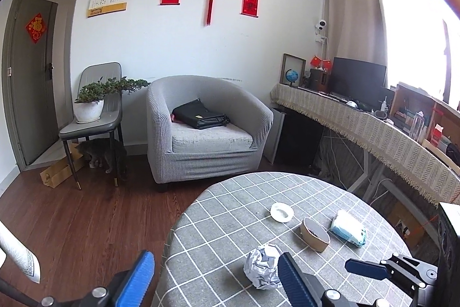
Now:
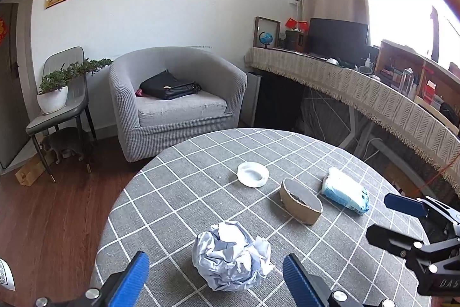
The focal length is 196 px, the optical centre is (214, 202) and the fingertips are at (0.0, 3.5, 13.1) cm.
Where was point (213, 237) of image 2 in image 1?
[260, 253]
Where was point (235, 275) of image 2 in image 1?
[274, 277]
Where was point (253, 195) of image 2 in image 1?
[281, 228]
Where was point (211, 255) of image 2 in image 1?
[259, 264]
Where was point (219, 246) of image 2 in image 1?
[264, 259]
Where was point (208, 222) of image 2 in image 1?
[251, 245]
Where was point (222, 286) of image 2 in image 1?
[263, 285]
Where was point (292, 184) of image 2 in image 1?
[309, 222]
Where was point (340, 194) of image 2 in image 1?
[344, 231]
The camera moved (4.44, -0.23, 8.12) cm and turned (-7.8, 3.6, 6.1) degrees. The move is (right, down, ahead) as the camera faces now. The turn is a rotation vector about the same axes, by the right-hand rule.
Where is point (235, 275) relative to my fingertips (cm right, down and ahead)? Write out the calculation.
Match in image 1: (274, 277)
Lens distortion: too large to triangulate
Depth ≈ 12.7 cm
Right of the camera ≈ 1.5 cm
Down from the camera ≈ 5.0 cm
From the fingertips = (right, down, depth) − fingertips = (1.5, 5.0, 12.7) − (0.0, 3.5, 13.1) = (1.5, 1.5, -0.4) cm
Between the fingers? maybe
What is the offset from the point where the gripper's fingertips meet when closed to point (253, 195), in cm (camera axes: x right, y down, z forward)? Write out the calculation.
Match in image 1: (281, 228)
Lens distortion: too large to triangulate
Depth ≈ 22.5 cm
Right of the camera = (x − centre x) × depth / focal length = (253 − 214) × 22.5 / 196 = 4.5 cm
Down from the camera = (y − centre y) × depth / focal length = (195 − 202) × 22.5 / 196 = -0.8 cm
From the fingertips = (right, down, depth) − fingertips = (4.5, -0.8, 22.5) − (0.0, 3.5, 13.1) = (4.5, -4.3, 9.4) cm
Between the fingers? no
